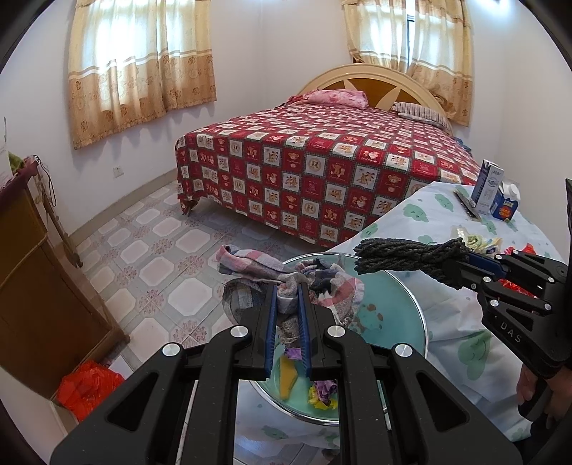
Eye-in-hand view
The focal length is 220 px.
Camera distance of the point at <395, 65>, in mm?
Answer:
1693mm, roughly.
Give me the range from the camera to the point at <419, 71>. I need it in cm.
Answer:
159.3cm or so.
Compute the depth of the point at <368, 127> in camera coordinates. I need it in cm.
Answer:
Estimated at 105.8cm.
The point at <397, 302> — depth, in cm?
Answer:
I'd estimate 26.2cm.
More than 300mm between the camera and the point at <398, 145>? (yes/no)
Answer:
Yes
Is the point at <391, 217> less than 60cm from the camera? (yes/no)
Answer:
Yes
